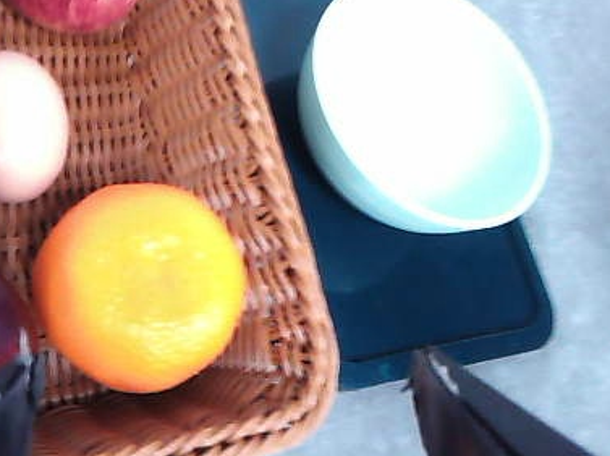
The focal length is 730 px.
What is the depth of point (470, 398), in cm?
10.6
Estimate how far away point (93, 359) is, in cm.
25.1
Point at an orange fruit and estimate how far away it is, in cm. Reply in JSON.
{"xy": [139, 270], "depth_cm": 25.1}
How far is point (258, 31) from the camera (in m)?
0.406
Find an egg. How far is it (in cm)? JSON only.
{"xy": [10, 123], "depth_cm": 27.4}
